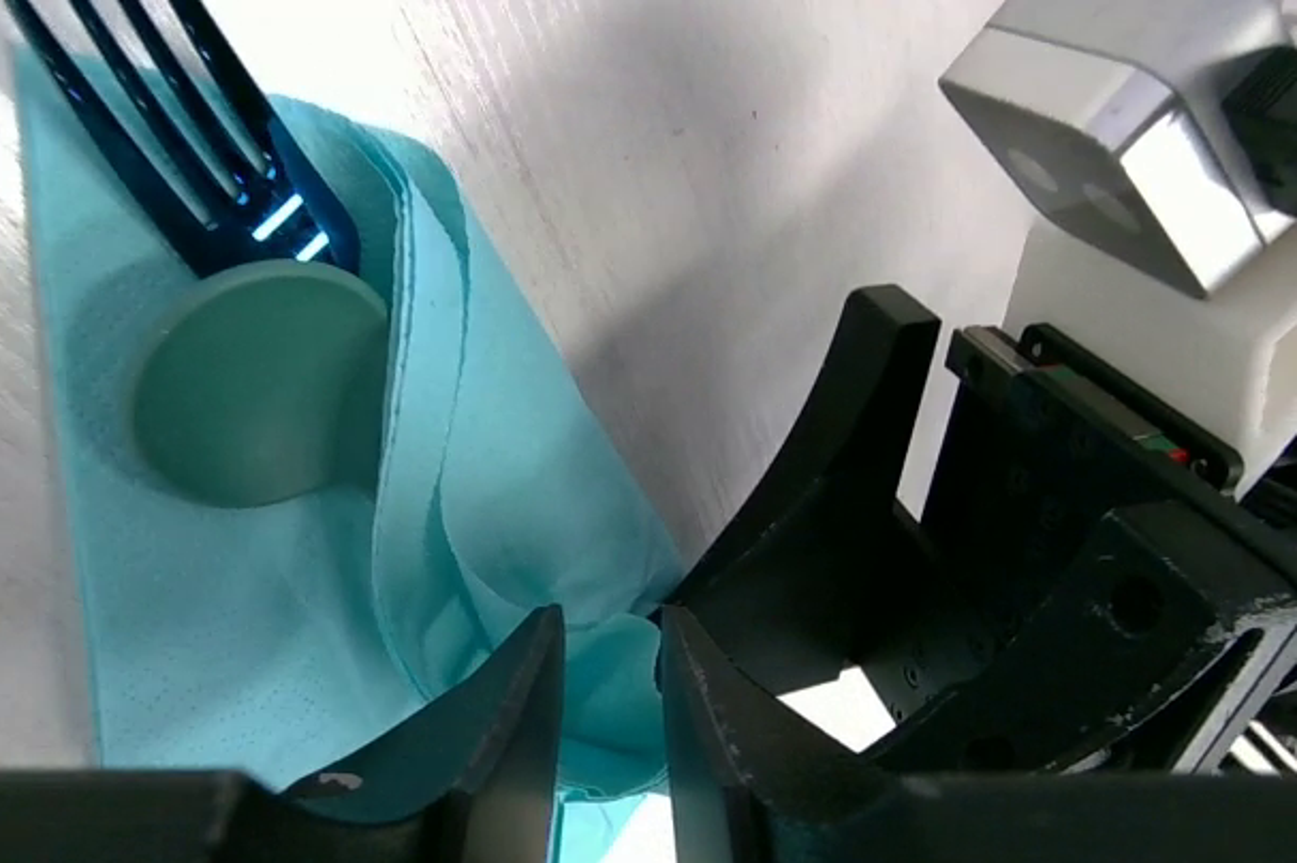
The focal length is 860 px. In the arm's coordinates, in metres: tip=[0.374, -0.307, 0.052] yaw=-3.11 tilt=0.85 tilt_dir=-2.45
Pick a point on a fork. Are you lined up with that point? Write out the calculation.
Fork: pixel (186, 107)
Spot straight below the gripper: (475, 569)
Error right in the picture ≈ -0.039 m
Error up in the picture ≈ 0.081 m
Picture right, in the arm's axes = (cos(yaw), sin(yaw)) = (cos(-3.11), sin(-3.11)) = (-1.000, -0.032)
Picture up, in the arm's axes = (-sin(yaw), cos(yaw)) = (0.032, -1.000)
Move = error right · picture right + error up · picture up = -0.039 · (-1.000, -0.032) + 0.081 · (0.032, -1.000) = (0.042, -0.080) m
Target = tip + move = (0.374, -0.307) + (0.042, -0.080) = (0.416, -0.387) m
Distance to move = √(0.042² + (-0.080)²) = 0.090 m
Lined up (within 0.02 m)? 0.090 ≥ 0.02, so no
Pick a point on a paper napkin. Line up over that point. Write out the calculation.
Paper napkin: pixel (251, 577)
Spot straight below the gripper: (475, 569)
Error right in the picture ≈ -0.040 m
Error up in the picture ≈ 0.008 m
Picture right, in the arm's axes = (cos(yaw), sin(yaw)) = (cos(-3.11), sin(-3.11)) = (-1.000, -0.032)
Picture up, in the arm's axes = (-sin(yaw), cos(yaw)) = (0.032, -1.000)
Move = error right · picture right + error up · picture up = -0.040 · (-1.000, -0.032) + 0.008 · (0.032, -1.000) = (0.040, -0.007) m
Target = tip + move = (0.374, -0.307) + (0.040, -0.007) = (0.414, -0.314) m
Distance to move = √(0.040² + (-0.007)²) = 0.041 m
Already lined up (within 0.02 m)? 0.041 ≥ 0.02, so no
